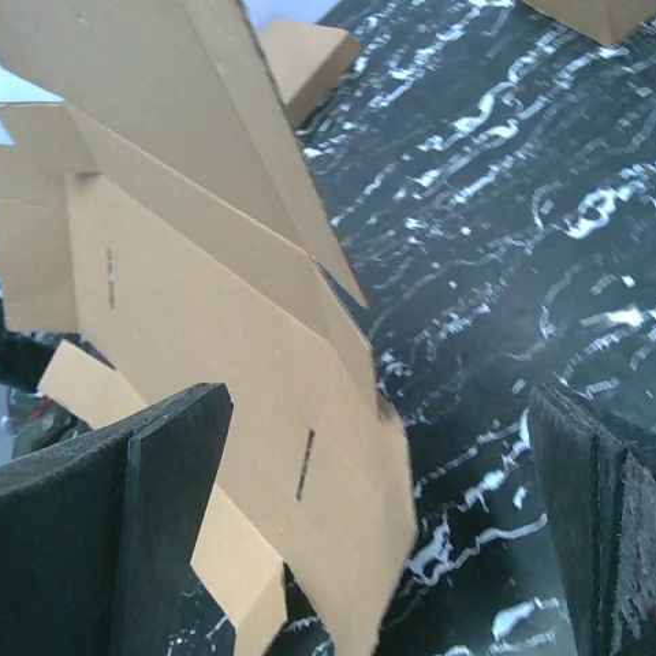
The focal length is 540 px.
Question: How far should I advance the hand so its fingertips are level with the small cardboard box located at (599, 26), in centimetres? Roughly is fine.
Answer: 38 centimetres.

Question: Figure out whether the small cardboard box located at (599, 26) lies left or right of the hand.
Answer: Right.

